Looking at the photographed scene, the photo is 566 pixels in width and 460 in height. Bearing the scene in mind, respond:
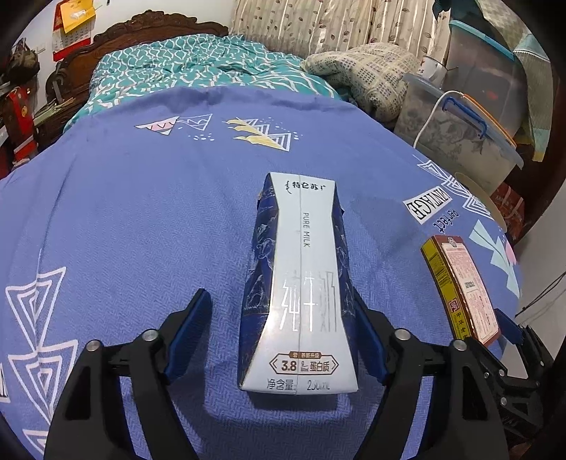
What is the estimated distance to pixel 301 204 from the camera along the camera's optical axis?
115 mm

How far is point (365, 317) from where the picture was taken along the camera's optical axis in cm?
8.5

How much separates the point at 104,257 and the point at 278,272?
0.136 m

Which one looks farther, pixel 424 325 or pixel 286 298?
pixel 424 325

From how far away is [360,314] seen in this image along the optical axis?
0.088 metres

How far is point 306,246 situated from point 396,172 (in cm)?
27.1

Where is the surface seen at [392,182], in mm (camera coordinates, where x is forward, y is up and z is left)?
(260, 75, -156)

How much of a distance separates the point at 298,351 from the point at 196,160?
0.220 metres

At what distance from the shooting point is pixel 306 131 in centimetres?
32.9

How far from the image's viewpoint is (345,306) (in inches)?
3.30

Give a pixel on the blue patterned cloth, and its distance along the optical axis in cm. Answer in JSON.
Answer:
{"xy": [141, 212], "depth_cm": 15.9}

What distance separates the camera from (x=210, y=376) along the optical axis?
0.095m

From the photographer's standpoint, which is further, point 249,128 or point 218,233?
point 249,128

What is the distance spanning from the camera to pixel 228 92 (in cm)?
39.0

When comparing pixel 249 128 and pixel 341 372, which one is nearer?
pixel 341 372

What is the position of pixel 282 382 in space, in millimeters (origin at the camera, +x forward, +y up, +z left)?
(63, -51, -2)

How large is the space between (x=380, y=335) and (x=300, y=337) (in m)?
0.032

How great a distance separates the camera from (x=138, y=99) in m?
0.308

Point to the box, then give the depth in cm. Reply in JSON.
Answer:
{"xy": [460, 287], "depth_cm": 13.2}
